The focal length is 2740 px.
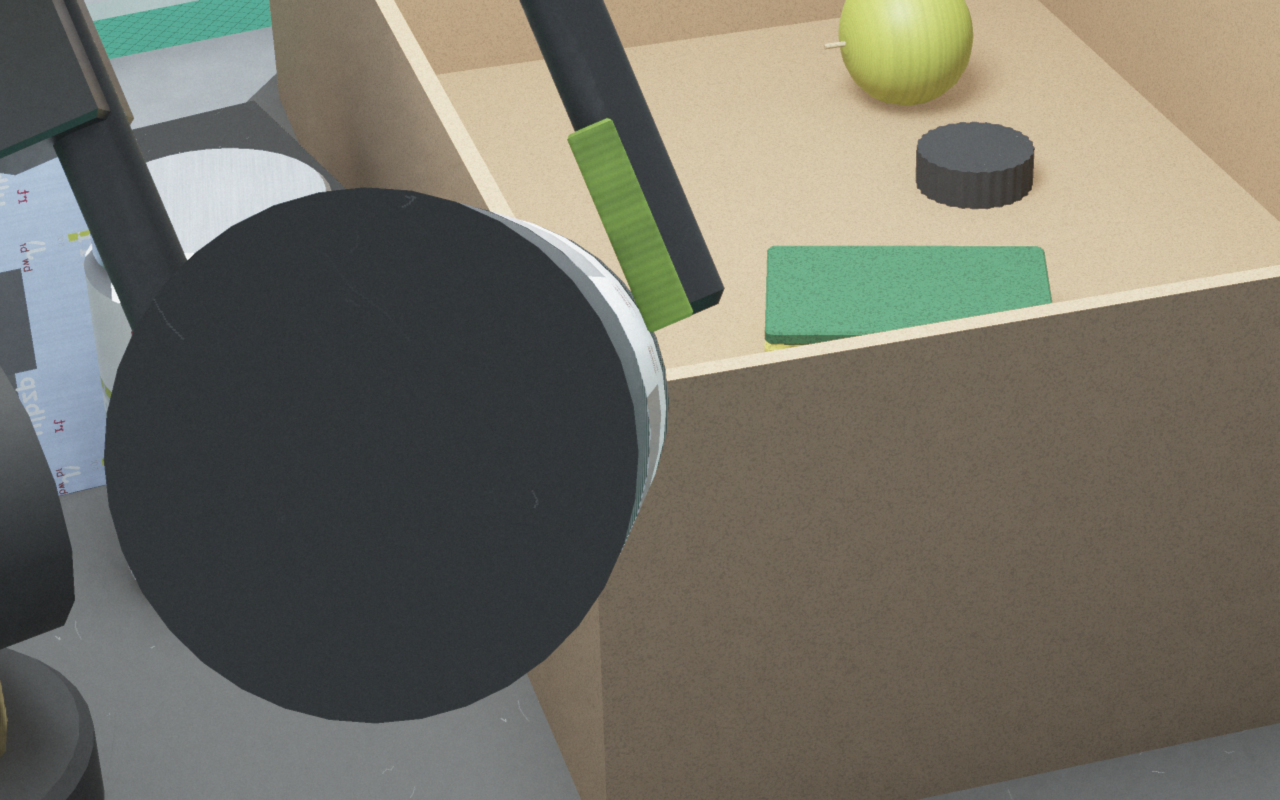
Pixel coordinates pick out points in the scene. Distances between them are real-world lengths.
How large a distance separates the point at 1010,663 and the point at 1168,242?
14.95 inches

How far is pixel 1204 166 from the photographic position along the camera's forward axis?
49.05 inches

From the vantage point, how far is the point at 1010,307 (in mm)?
1073

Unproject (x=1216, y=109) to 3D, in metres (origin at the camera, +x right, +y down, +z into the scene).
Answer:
(0.261, -0.131, 1.238)

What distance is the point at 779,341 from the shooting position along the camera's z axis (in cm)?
106.2

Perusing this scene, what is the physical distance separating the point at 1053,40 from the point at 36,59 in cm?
101.6

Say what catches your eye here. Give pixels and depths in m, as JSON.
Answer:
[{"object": "bottle", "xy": [382, 450], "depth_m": 0.306}]

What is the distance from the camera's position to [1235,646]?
0.877 meters

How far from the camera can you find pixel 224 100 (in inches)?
102.08

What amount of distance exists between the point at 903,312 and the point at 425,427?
0.778m

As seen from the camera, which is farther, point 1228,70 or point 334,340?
point 1228,70

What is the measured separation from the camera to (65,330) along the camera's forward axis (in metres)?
1.005

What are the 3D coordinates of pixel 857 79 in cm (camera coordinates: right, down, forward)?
(10.3, -15.2, 129.5)

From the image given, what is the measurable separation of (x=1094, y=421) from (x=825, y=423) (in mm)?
87

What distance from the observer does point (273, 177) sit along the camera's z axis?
0.938 metres

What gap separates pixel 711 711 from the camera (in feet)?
2.720

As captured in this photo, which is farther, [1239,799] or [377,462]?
[1239,799]

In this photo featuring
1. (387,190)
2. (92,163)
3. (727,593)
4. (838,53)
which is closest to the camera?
(387,190)
